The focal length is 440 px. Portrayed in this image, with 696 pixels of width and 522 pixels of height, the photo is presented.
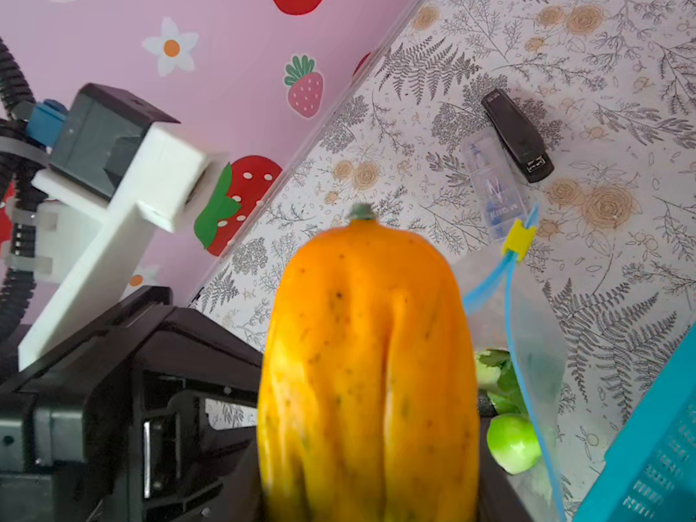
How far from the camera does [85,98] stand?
145 millimetres

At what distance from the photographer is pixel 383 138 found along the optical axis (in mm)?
570

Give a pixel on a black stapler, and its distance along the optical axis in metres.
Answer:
(519, 136), 0.420 metres

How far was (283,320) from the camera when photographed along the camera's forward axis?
0.08 m

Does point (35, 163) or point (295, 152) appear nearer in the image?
point (35, 163)

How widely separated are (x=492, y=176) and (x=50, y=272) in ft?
1.29

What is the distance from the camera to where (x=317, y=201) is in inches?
23.53

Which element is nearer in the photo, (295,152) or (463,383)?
(463,383)

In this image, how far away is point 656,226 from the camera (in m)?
0.37

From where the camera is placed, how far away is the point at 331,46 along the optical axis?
0.64m

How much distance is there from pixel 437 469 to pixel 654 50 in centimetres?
51.0

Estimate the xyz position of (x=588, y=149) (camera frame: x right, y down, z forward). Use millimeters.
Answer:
(242, -106, 423)

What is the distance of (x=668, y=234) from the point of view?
367 millimetres

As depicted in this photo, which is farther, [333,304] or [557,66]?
[557,66]

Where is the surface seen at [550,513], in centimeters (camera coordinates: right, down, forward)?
(12.7, 14.5, 28.8)

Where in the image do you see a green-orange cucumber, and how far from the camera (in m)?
(366, 371), 0.076 m

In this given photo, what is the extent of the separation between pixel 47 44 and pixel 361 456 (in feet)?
1.79

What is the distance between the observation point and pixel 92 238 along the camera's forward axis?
16.7 centimetres

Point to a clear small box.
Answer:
[496,194]

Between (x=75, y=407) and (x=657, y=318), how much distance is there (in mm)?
398
